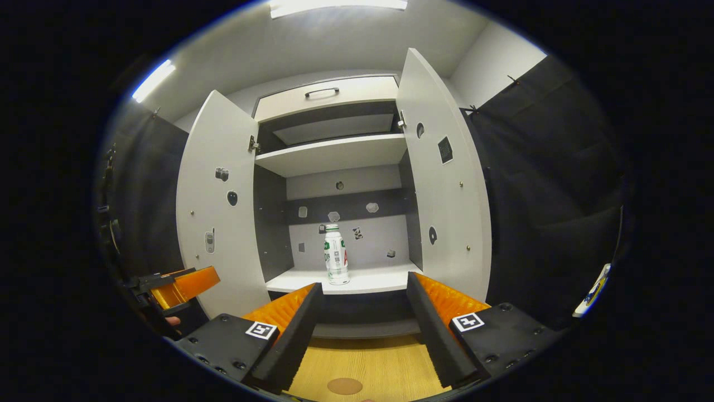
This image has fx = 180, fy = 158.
The range from the camera to point (465, 200) is 21 cm.
The range from the camera to point (433, 325) is 7 cm.
The range from the camera to point (301, 294) is 12 cm.
The range from the camera to point (370, 163) is 70 cm.
The range from the camera to point (420, 105) is 30 cm.
